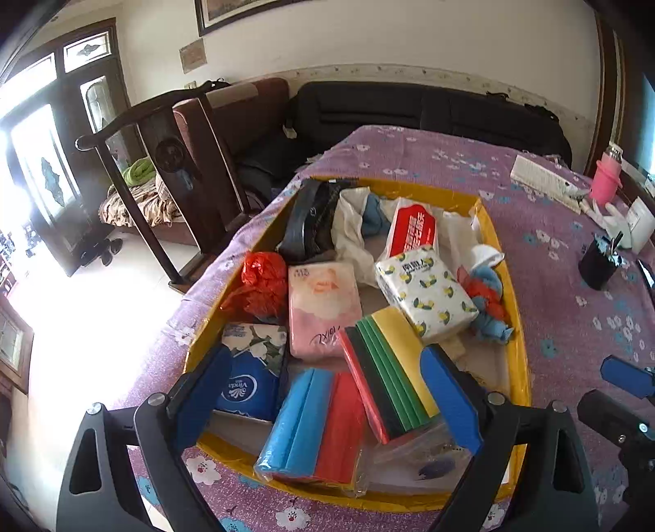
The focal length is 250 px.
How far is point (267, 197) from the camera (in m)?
1.266
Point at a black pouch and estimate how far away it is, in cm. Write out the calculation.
Position in the image: (308, 237)
Edges: (291, 211), (331, 225)
Size in pixels = √((331 - 291)² + (225 - 211)²) = 42 px
True size ≈ 4.1 cm
Distance from the camera = focal length × true size / size in pixels = 250 × 4.1 / 42 = 24.4 cm
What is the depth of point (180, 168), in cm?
59.6
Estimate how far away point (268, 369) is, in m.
0.160
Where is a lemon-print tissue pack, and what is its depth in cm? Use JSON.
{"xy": [414, 281], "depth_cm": 17.7}
